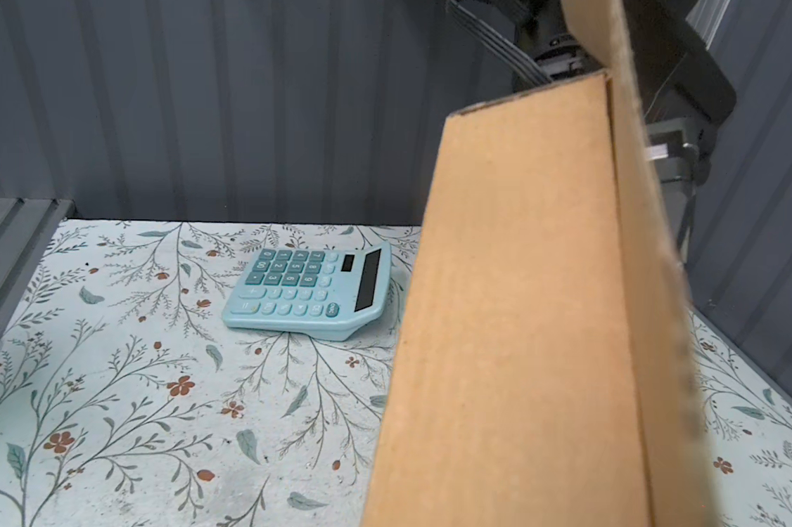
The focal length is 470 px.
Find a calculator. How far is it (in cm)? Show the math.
Position in the image: (317, 294)
Edges: (228, 298), (388, 289)
Apparent size = √((388 − 228)² + (298 − 289)²) = 160 px
True size ≈ 14.6 cm
Distance = focal length × true size ÷ apparent size = 470 × 14.6 ÷ 160 = 42.9 cm
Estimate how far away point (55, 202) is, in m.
0.516
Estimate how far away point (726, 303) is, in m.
0.619
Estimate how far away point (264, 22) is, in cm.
49.5
